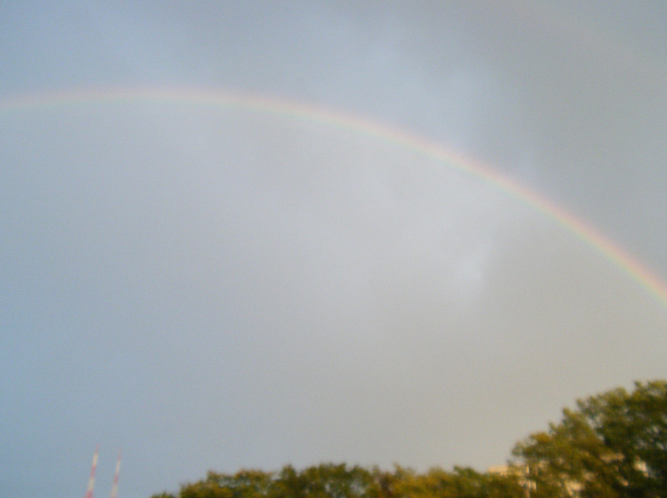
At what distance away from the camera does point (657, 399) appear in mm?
35514

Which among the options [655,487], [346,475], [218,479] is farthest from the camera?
[218,479]

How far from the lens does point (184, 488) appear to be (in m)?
47.9

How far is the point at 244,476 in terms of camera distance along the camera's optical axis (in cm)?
4851

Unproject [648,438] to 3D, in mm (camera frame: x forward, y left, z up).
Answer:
(35450, -20272, -12231)

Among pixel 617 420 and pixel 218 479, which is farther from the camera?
pixel 218 479

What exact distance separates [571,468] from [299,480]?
18.7 m

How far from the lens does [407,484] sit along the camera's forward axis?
3310 cm

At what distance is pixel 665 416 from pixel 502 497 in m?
11.6

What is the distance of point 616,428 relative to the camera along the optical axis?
36.9 metres

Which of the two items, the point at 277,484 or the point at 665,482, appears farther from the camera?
the point at 277,484

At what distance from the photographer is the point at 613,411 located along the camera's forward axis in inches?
1500

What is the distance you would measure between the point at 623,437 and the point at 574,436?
2989mm

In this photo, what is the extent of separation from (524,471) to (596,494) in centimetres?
445

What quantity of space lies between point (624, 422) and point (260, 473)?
2904 cm

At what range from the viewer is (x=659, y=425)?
3504cm

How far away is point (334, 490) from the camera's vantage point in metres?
38.5

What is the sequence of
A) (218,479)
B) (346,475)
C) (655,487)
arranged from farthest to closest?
1. (218,479)
2. (346,475)
3. (655,487)

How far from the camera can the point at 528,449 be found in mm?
35699

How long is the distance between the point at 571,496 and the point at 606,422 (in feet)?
19.3

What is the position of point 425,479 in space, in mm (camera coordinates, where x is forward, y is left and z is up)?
(35079, -5887, -14714)

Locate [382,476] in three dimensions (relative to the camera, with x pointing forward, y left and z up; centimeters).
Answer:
(3806, -341, -1575)

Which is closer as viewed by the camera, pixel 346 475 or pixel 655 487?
pixel 655 487
